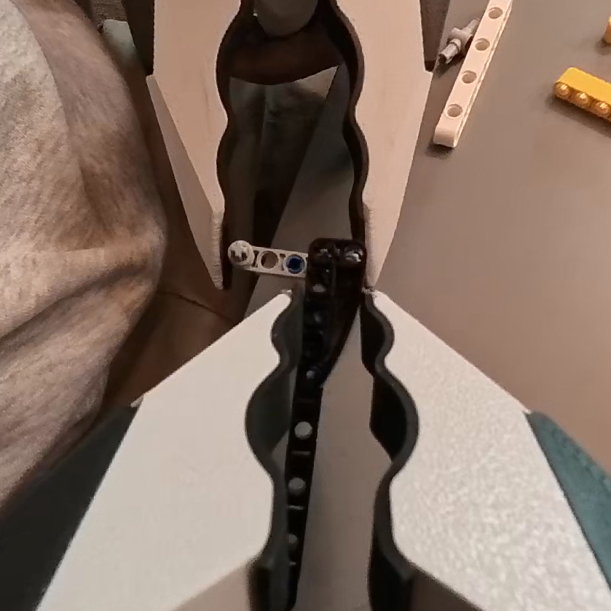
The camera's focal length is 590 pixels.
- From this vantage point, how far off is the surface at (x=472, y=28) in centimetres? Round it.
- ~24 cm
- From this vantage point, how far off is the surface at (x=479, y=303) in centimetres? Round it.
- ~19 cm
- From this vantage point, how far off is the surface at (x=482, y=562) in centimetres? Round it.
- ~7 cm
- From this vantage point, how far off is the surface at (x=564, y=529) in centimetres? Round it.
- ~7 cm
